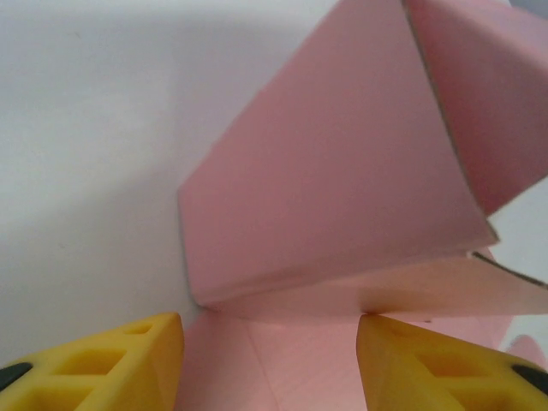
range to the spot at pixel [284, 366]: 14 centimetres
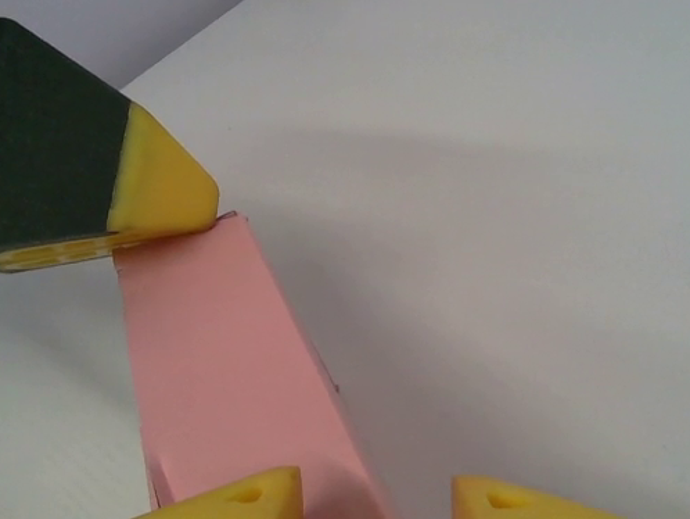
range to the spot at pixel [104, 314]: 33 centimetres
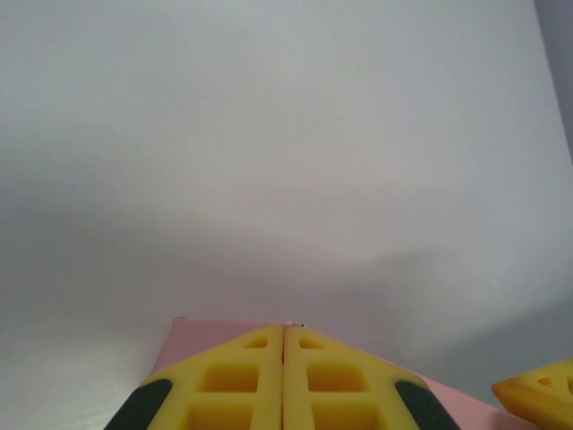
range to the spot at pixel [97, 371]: 14 centimetres
